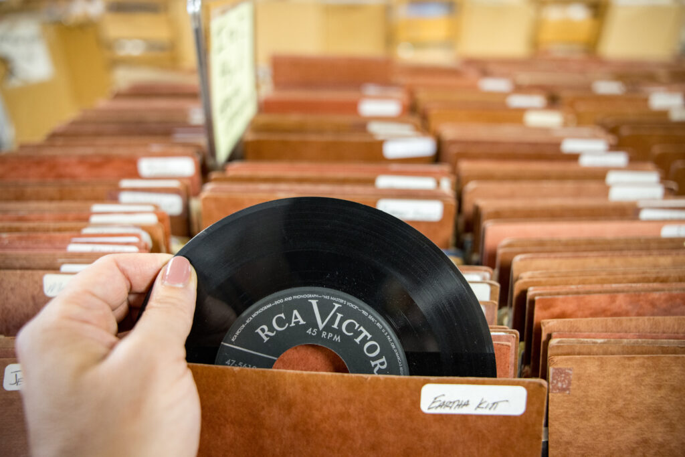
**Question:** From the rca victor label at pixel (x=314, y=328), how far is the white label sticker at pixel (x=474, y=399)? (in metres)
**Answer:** 0.081 m

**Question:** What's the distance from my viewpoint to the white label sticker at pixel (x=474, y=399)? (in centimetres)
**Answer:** 25.4 cm

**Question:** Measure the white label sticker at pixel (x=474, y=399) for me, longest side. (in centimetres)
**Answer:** 4.7 cm

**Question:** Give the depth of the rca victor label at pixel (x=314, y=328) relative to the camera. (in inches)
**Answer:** 10.8 in

